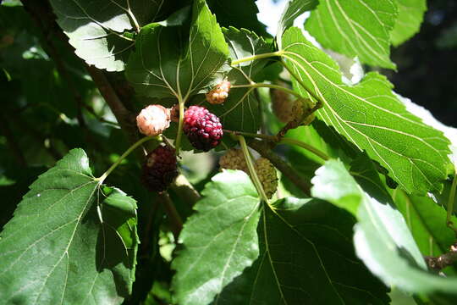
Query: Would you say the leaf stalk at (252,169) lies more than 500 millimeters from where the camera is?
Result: no
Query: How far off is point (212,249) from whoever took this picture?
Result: Close to 25.0 centimeters.
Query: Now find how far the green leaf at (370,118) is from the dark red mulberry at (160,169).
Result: Looks like 8.8 centimeters.
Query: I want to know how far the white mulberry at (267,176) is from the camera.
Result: 28.8 centimeters or so.
